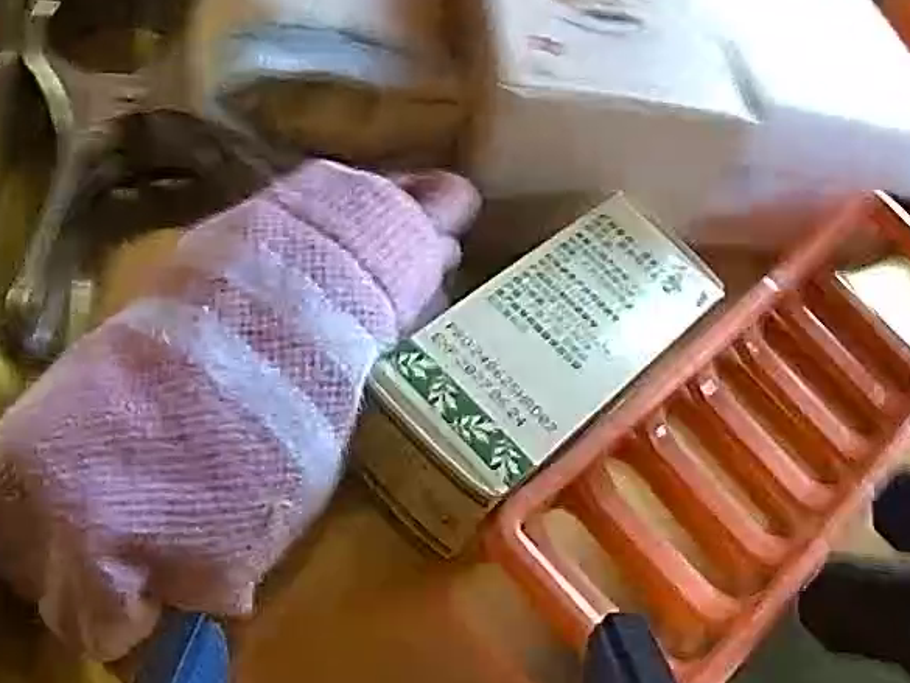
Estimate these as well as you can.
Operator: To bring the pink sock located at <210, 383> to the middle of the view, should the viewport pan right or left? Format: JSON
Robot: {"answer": "left"}
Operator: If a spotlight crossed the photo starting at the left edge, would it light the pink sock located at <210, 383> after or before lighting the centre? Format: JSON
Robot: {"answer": "before"}
